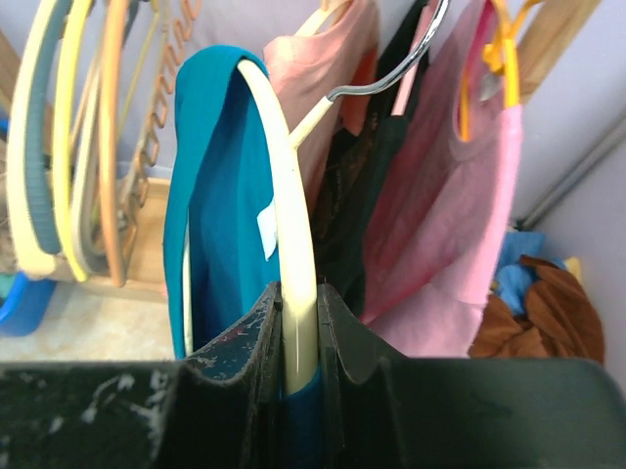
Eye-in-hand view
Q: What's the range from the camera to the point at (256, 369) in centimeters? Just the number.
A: 7.2
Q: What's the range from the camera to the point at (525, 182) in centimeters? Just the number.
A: 78.0
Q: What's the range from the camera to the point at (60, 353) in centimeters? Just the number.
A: 61.4
